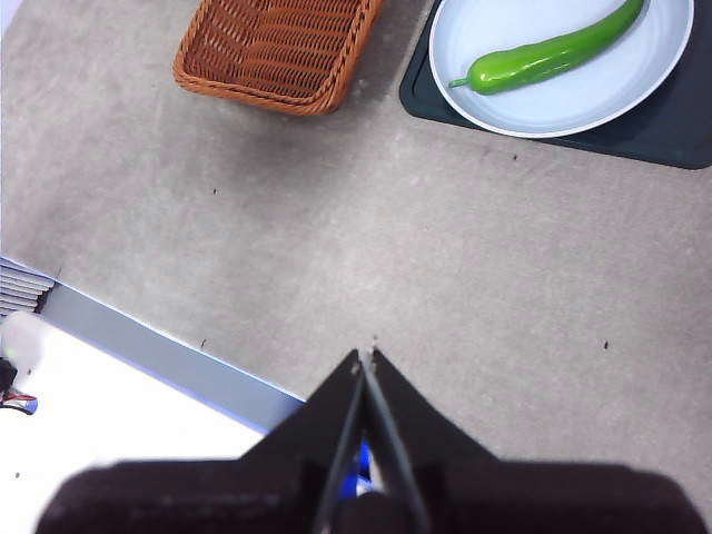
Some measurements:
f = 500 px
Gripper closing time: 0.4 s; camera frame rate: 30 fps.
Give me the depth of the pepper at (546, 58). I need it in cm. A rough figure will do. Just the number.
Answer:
40
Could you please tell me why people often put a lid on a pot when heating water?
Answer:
A lid keeps heat and steam in, so the water boils sooner.
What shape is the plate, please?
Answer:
Round, with a raised rim.
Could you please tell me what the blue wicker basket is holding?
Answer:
The wicker basket is actually brown rather than blue, and the part in view looks empty.
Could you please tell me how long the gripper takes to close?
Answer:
The gripper takes 0.4 s to close.
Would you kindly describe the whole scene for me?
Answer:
A mottled grey-beige surface fills most of the view, with a woven basket at the top left and a vegetable on a plate over a tray at the top right. Dark gripper jaws reach in from the bottom, and a bright white area lies at the lower left.
